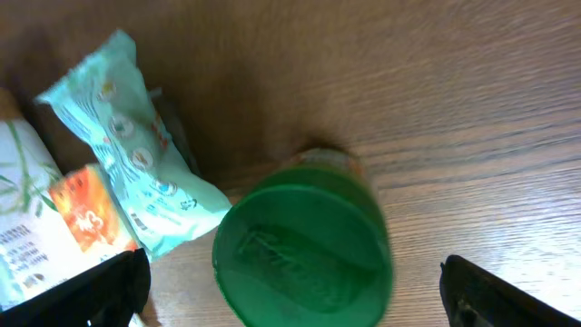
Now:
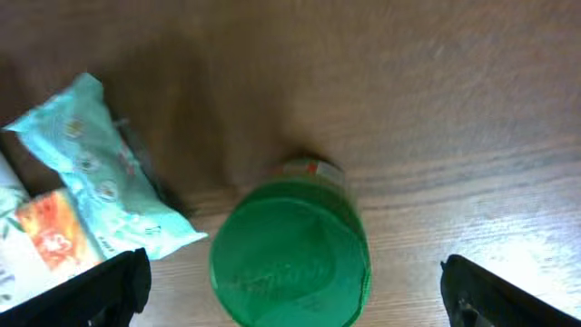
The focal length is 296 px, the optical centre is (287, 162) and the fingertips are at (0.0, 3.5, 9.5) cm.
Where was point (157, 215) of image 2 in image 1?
[192, 187]
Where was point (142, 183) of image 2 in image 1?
[176, 155]
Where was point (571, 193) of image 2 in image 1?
out of view
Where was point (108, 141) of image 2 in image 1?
[141, 105]
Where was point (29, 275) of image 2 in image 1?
[61, 255]
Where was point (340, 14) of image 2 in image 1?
out of view
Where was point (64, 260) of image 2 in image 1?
[96, 239]
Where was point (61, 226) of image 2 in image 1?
[93, 203]
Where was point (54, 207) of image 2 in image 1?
[85, 182]
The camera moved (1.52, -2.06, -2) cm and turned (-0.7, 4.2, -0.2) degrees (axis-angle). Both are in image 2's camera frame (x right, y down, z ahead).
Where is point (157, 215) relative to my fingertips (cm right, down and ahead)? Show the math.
In image 1: (192, 187)
Lens distortion: small
Corrected for the turn = (192, 187) rotated by (0.7, -4.2, 0.2) degrees = (167, 184)
Parallax in y = 184 − 215 = -31 px
Pixels from centre = 184 − 162 = 22 px
Depth = (focal length × move down − pixels from centre × move ahead) / parallax = (296 × (-2.06) − 22 × (-2)) / (-31) = (-609.76 − (-44)) / (-31) = -565.76 / (-31) = 18.3 cm
Right of the camera = (x − centre x) × depth / focal length = (157 − 287) × 18.3 / 296 = -8.0 cm
Down from the camera = (y − centre y) × depth / focal length = (215 − 162) × 18.3 / 296 = 3.3 cm
Offset = (right, down, depth) − fingertips = (-8.0, 3.3, 18.3) − (0.0, 3.5, 9.5) = (-8.0, -0.2, 8.8) cm
Between the fingers? no
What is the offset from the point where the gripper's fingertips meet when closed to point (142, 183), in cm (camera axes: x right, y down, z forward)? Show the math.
In image 1: (176, 155)
Lens distortion: small
Corrected for the turn = (176, 155) rotated by (0.7, -4.2, 0.2) degrees = (150, 151)
Parallax in y = 151 − 183 = -32 px
Pixels from centre = 151 − 162 = -11 px
Depth = (focal length × move down − pixels from centre × move ahead) / parallax = (296 × (-2.06) − (-11) × (-2)) / (-32) = (-609.76 − 22) / (-32) = -631.76 / (-32) = 19.7 cm
Right of the camera = (x − centre x) × depth / focal length = (142 − 287) × 19.7 / 296 = -9.7 cm
Down from the camera = (y − centre y) × depth / focal length = (183 − 162) × 19.7 / 296 = 1.4 cm
Offset = (right, down, depth) − fingertips = (-9.7, 1.4, 19.7) − (0.0, 3.5, 9.5) = (-9.7, -2.1, 10.2) cm
Between the fingers? no
